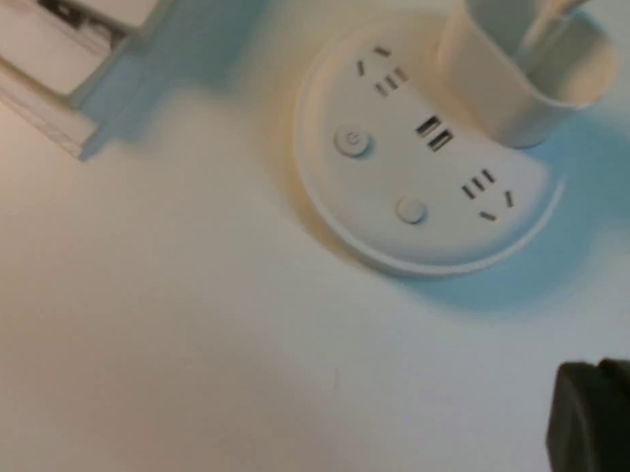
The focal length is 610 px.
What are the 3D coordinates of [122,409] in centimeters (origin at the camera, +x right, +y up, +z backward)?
(-8.9, -8.1, -29.3)

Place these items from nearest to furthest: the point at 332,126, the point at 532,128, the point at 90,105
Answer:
1. the point at 532,128
2. the point at 332,126
3. the point at 90,105

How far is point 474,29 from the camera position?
0.240 m

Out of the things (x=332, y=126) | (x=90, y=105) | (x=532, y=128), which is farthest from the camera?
(x=90, y=105)

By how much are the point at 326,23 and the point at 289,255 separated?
12.7 centimetres

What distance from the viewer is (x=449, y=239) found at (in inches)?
10.91

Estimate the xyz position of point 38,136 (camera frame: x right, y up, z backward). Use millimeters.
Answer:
(-134, 49, -317)

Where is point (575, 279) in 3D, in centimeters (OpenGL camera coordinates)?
(13.5, -2.3, -30.8)

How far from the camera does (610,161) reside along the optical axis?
1.053 feet

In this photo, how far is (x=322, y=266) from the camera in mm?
307

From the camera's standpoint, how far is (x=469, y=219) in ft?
0.915

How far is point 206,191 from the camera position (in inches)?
12.32

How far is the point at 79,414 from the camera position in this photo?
293mm

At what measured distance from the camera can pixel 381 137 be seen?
0.937 feet

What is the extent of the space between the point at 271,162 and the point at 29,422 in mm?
165

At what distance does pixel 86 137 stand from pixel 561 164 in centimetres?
23.1

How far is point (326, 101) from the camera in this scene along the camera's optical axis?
11.39 inches

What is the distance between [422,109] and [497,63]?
53 millimetres

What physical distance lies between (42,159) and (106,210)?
40 mm

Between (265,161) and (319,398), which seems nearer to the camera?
(319,398)

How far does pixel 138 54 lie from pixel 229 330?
0.144 meters

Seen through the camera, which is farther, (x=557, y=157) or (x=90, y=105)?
(x=90, y=105)

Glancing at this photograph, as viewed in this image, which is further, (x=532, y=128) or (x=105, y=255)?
(x=105, y=255)
